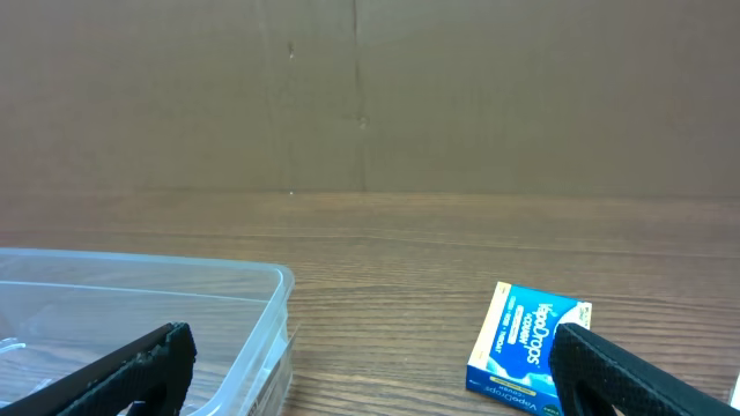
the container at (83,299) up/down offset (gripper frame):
141 millimetres down.
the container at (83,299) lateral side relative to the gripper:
Left.
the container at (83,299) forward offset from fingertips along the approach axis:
192 millimetres.
